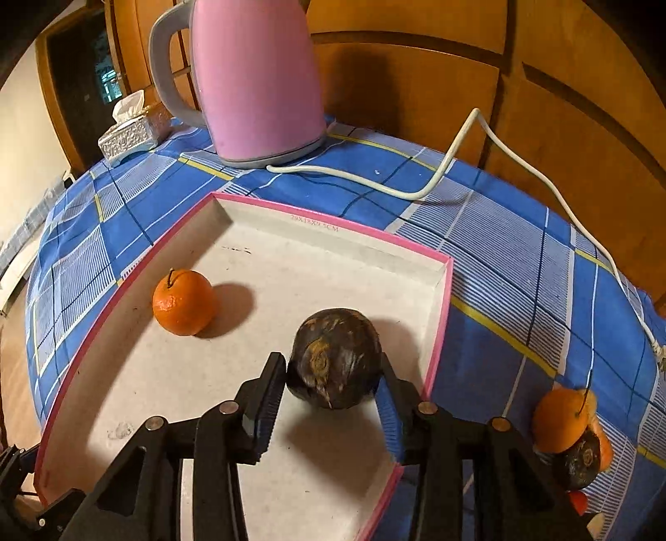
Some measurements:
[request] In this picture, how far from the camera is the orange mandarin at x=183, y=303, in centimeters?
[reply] It's about 12.1 centimeters away.
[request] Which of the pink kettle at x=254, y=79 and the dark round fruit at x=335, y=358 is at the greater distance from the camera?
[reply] The pink kettle is the farther one.
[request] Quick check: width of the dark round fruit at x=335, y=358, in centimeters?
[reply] Something like 4.0 centimeters.
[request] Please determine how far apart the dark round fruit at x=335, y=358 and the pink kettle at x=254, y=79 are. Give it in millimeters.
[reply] It's about 255 millimeters.
